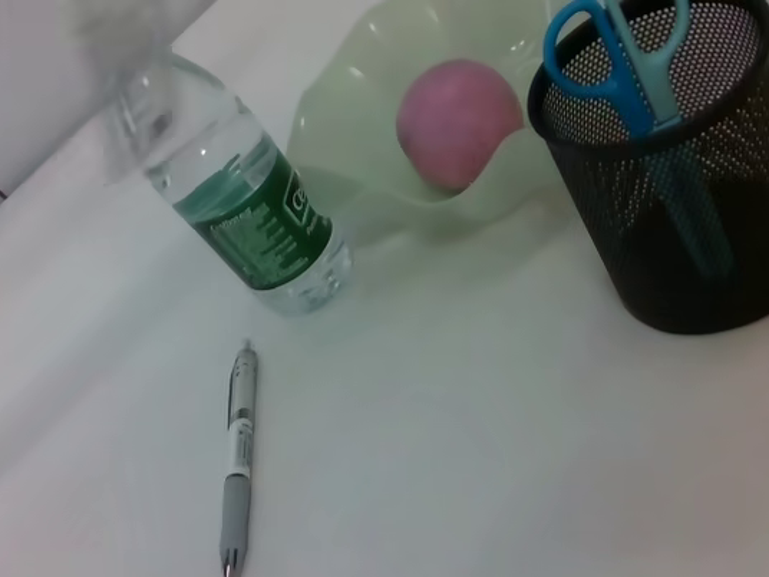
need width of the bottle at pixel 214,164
57 millimetres
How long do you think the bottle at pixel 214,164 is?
146 millimetres
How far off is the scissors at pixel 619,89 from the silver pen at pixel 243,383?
240 millimetres
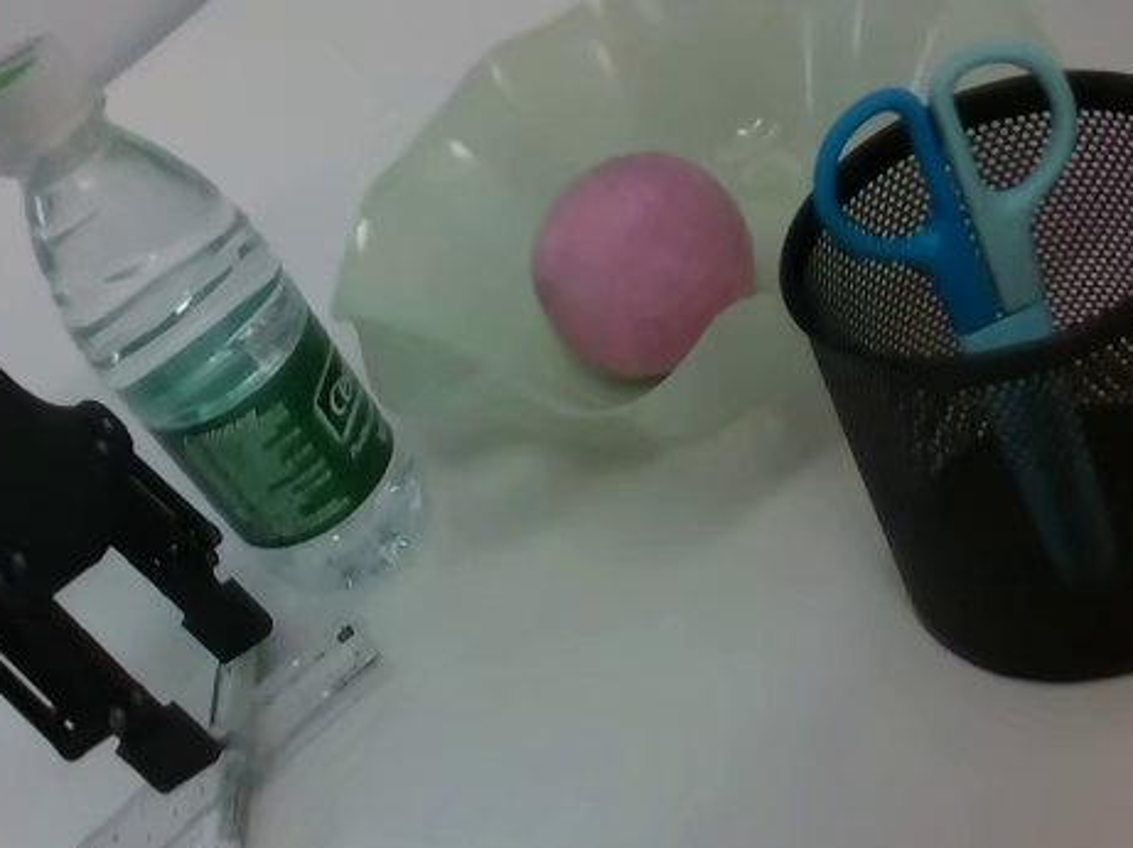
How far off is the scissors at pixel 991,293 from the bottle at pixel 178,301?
204 millimetres
